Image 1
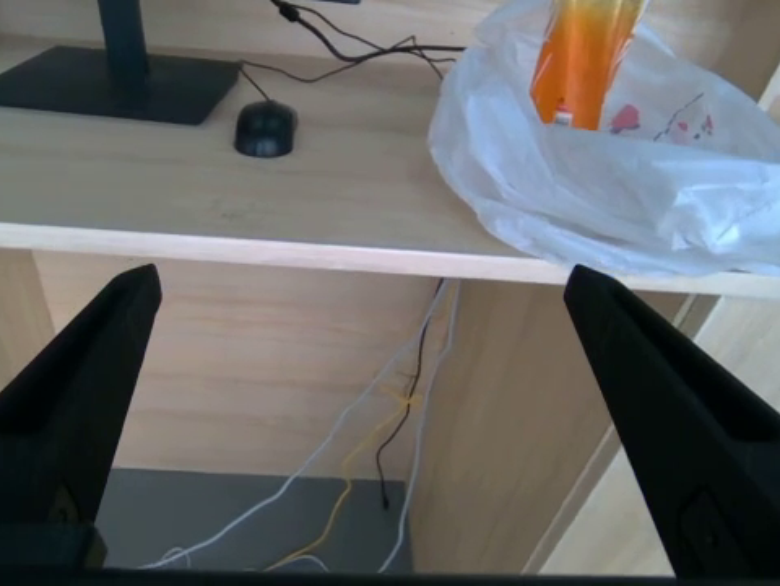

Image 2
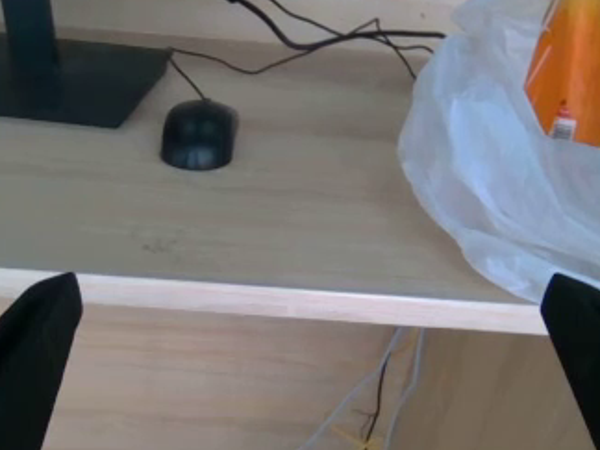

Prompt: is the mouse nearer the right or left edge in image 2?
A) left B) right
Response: A

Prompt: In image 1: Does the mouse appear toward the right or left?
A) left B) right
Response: A

